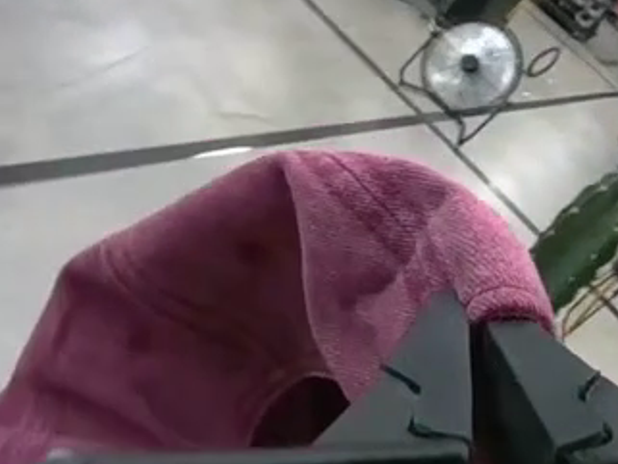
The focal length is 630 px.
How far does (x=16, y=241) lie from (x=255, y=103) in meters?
1.145

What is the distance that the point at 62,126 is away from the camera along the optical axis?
2.028 m

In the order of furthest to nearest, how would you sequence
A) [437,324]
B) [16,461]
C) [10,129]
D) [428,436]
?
1. [10,129]
2. [16,461]
3. [437,324]
4. [428,436]

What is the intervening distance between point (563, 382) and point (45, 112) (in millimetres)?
2165

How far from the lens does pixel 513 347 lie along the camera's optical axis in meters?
0.080

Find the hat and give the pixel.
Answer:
(245, 303)

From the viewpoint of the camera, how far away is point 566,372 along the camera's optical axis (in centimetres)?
7.1

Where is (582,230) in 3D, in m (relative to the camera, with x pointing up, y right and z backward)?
(0.001, 0.248, -0.534)

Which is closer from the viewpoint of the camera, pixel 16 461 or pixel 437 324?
pixel 437 324

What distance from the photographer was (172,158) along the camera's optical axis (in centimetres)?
216.7

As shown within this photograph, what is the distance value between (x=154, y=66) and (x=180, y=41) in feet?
0.873

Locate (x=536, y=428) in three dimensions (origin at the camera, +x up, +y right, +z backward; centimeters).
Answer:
(-2.1, 2.4, -6.5)

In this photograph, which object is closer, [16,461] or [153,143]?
[16,461]

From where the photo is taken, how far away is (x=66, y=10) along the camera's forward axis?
2.493m

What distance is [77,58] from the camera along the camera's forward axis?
2.303 metres

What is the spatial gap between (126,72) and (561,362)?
2459mm

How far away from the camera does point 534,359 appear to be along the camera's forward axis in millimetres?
76

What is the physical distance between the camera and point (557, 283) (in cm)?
57.0
